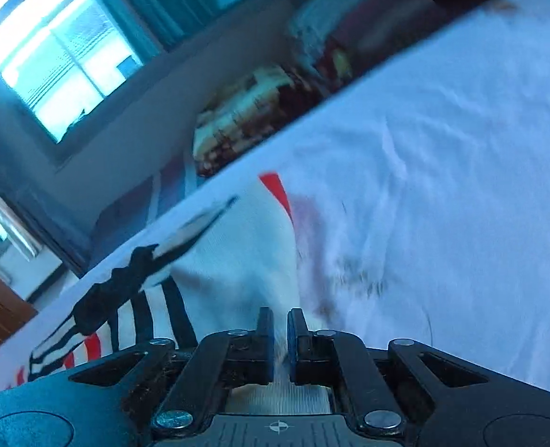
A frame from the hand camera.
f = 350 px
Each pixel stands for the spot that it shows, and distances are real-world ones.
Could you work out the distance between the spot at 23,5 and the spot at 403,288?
~222.2 cm
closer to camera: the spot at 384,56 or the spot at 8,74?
The spot at 384,56 is closer to the camera.
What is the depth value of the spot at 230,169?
Roughly 46.2 cm from the viewpoint.
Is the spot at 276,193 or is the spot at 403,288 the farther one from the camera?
The spot at 276,193, by depth.
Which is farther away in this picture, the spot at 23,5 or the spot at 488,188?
The spot at 23,5 is more distant.
